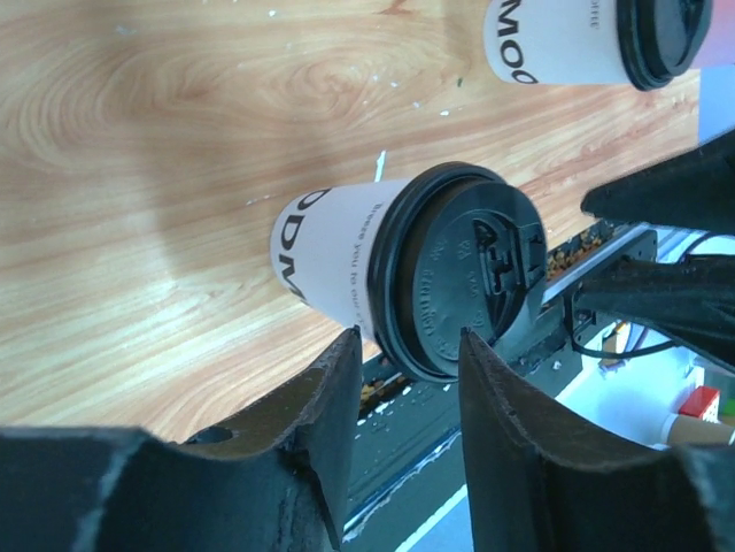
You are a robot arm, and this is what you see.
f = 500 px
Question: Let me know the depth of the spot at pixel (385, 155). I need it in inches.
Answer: Around 11.9 inches.

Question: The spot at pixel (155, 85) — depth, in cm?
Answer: Around 22.1 centimetres.

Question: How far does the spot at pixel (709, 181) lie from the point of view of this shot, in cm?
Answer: Around 14.6 centimetres.

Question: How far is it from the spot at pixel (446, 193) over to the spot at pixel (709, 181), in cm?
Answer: Around 8.5 centimetres.

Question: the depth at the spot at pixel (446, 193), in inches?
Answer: Around 7.0 inches.

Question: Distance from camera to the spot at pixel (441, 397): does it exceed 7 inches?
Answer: Yep.

